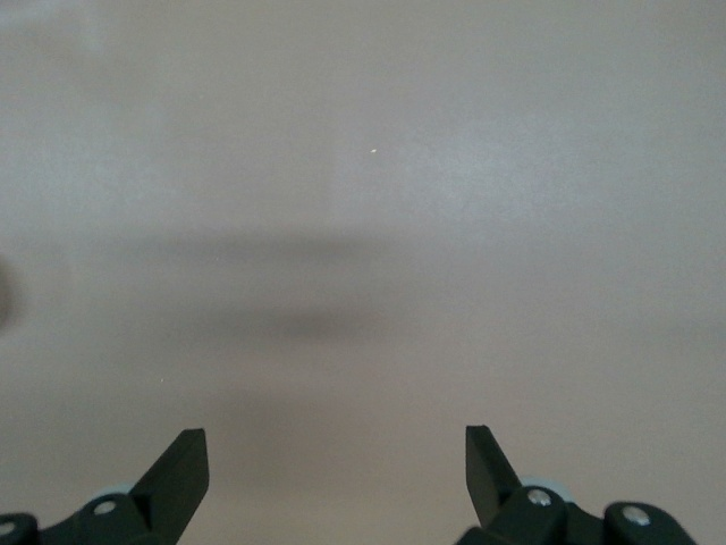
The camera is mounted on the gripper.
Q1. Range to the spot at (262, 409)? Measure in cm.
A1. 55.2 cm

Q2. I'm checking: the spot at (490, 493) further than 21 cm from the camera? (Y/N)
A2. N

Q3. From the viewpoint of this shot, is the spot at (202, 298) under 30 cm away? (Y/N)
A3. N

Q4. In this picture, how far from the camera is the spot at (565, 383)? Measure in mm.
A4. 511 mm

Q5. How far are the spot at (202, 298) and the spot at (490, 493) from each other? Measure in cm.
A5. 48.2 cm

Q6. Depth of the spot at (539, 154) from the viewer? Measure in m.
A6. 0.477 m

